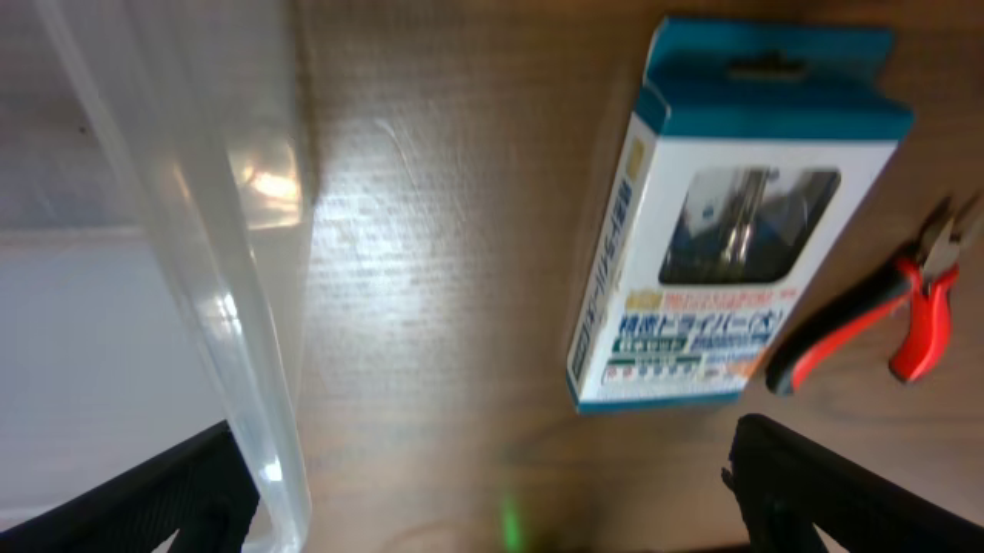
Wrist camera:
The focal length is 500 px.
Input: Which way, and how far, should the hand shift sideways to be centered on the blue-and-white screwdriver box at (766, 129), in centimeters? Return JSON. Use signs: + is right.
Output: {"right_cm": 7.6}
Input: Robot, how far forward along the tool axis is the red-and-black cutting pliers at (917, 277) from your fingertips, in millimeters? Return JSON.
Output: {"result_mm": 110}
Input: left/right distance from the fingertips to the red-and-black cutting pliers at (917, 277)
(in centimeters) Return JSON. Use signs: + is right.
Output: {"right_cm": 17.3}
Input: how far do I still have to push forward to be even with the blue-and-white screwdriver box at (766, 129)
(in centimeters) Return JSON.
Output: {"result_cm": 6.9}
